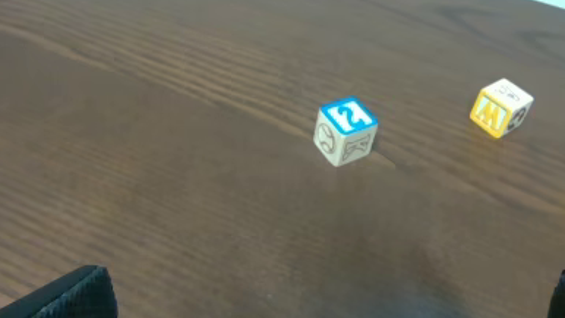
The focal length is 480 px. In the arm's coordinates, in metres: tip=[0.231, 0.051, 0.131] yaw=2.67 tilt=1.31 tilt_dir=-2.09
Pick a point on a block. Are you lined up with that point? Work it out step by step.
Block: pixel (346, 125)
Going straight down, the gripper lands: below the image
Gap right in the image ≈ 0.029 m
Gap up in the image ≈ 0.178 m
Image right, in the arm's axes = (cos(yaw), sin(yaw)) = (cos(2.67), sin(2.67)) = (-0.891, 0.454)
Image up, in the arm's axes = (-sin(yaw), cos(yaw)) = (-0.454, -0.891)
Move = gap right · image right + gap up · image up = 0.029 · (-0.891, 0.454) + 0.178 · (-0.454, -0.891) = (-0.107, -0.145) m
Target = tip + move = (0.231, 0.051) + (-0.107, -0.145) = (0.124, -0.094) m
Distance to move = √((-0.107)² + (-0.145)²) = 0.180 m
Lined up (within 0.02 m)? 0.180 ≥ 0.02, so no
